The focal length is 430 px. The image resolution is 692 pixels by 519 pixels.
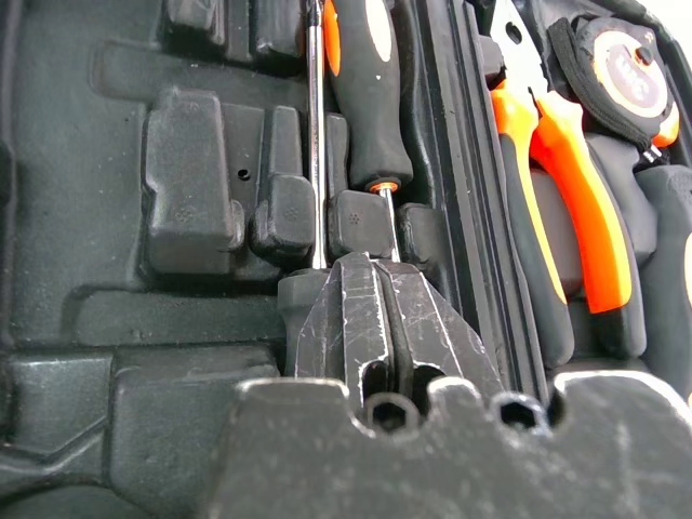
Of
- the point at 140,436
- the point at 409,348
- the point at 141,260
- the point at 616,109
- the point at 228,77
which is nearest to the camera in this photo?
the point at 409,348

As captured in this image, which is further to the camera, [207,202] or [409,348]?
[207,202]

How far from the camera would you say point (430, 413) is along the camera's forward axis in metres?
0.05

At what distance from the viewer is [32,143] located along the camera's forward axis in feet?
0.36

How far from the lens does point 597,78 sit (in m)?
0.18

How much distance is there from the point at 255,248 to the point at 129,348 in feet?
0.13

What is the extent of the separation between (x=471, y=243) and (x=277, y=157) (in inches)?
2.47

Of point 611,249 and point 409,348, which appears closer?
point 409,348

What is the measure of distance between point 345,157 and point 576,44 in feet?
0.42

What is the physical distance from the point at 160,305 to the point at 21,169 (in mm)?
49

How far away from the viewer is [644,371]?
14.6 cm

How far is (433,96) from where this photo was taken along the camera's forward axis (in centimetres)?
14.4

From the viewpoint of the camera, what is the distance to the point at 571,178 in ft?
0.52

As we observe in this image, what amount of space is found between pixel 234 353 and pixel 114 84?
8.5 cm

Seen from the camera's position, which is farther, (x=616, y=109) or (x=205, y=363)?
(x=616, y=109)

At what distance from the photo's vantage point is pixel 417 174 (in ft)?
0.45

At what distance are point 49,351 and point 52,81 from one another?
0.07m

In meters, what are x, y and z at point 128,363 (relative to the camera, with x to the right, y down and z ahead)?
(-0.047, 0.023, 0.093)

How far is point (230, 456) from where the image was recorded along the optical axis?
4.5 centimetres

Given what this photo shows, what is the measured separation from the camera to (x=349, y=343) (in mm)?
67

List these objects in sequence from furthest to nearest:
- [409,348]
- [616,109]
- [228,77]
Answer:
[616,109]
[228,77]
[409,348]

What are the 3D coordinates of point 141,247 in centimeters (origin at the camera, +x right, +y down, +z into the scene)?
(-5.2, -0.3, 11.1)

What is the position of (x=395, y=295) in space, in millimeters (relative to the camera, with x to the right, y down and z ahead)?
(10, 7, 80)
